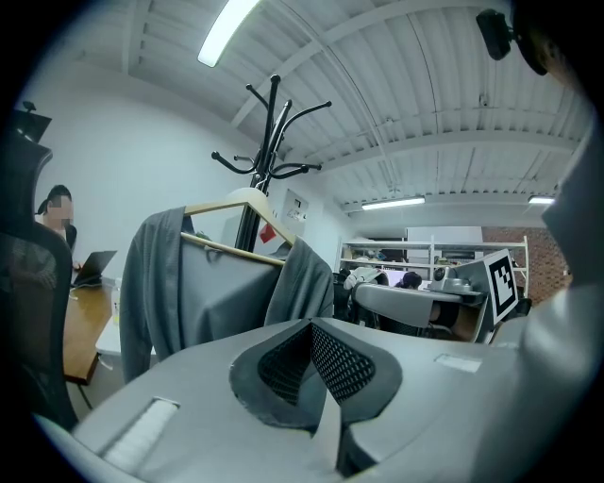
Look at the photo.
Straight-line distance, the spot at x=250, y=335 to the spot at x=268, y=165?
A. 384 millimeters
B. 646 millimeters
A
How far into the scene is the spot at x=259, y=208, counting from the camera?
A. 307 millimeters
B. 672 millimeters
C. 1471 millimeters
A
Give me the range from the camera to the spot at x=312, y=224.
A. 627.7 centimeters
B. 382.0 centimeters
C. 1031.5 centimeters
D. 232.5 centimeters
D
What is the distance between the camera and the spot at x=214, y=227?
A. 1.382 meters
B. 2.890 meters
A
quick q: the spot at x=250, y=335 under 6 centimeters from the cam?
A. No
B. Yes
A
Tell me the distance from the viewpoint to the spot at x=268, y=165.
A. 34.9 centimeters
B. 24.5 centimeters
A
